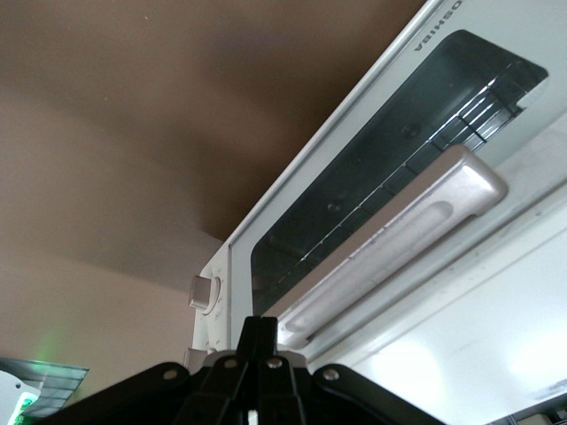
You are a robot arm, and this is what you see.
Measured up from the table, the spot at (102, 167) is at 0.0 centimetres.
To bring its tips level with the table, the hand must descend 19.7 centimetres.
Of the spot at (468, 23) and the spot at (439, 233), the spot at (468, 23) is lower.
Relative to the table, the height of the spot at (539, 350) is 20.9 centimetres.
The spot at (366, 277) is 18.8 centimetres above the table.
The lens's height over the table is 27.8 centimetres.
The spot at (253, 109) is 0.0 centimetres above the table.
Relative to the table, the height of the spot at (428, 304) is 20.4 centimetres.
